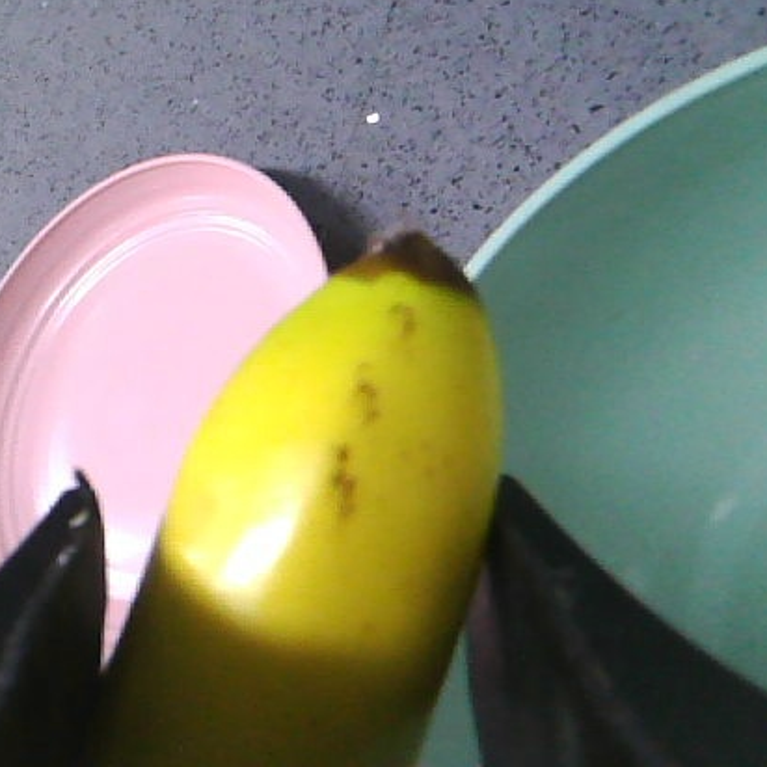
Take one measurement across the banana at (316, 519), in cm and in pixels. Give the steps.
True span: about 3.3 cm
Edge pixels: (179, 473), (475, 573)
Span in pixels = sqrt((475 - 179)^2 + (573 - 473)^2) = 312 px
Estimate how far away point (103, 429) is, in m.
0.36
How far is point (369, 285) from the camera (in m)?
0.10
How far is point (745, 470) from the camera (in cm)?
20.4
